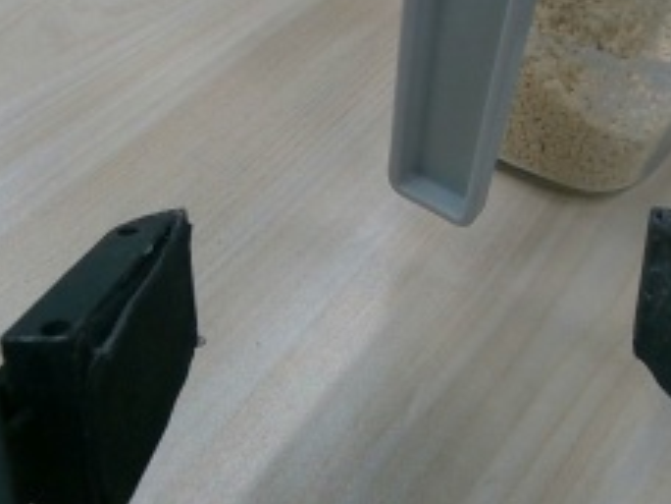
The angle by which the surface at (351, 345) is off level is 0 deg.
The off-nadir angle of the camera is 34 deg.
